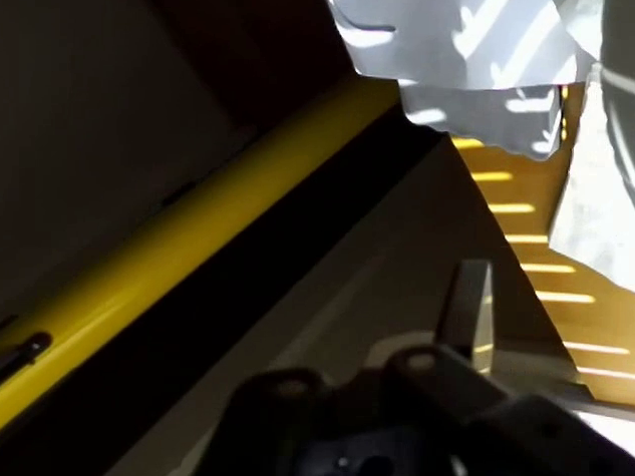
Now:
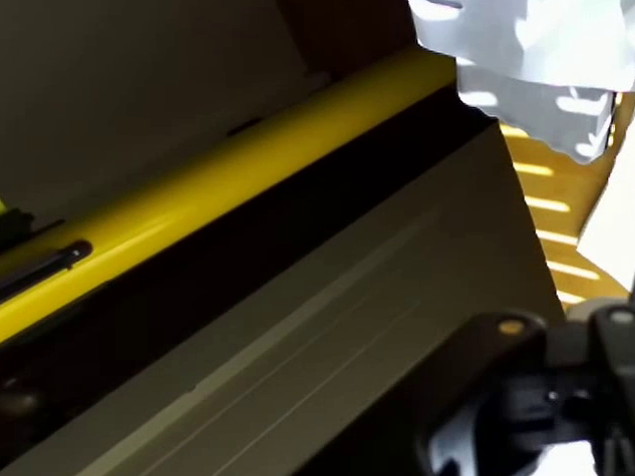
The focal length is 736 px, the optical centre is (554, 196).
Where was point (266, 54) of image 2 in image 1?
[190, 115]
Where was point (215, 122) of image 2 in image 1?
[148, 193]
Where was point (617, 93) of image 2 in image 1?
[563, 86]
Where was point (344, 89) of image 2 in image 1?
[283, 134]
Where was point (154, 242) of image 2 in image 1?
[116, 320]
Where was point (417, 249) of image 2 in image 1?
[384, 280]
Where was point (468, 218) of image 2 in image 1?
[430, 241]
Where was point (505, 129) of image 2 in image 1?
[457, 142]
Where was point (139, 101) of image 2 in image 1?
[65, 185]
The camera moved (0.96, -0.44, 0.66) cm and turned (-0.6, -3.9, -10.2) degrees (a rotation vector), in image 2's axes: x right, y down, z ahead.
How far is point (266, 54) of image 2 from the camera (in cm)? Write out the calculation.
Match in image 1: (190, 115)
Lens distortion: small
With the camera's turn undone = (190, 115) rotated by (0.6, 3.9, 10.2) degrees = (270, 53)
Parallax in x = 270 − 266 = 4 px, too small to triangulate
Depth by eye ≈ 224.0 cm
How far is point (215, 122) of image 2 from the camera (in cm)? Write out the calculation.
Match in image 1: (148, 193)
Lens distortion: small
With the camera's turn undone = (148, 193) rotated by (0.6, 3.9, 10.2) degrees = (218, 120)
Parallax in x = 218 − 215 = 3 px, too small to triangulate
Depth by eye ≈ 214.5 cm
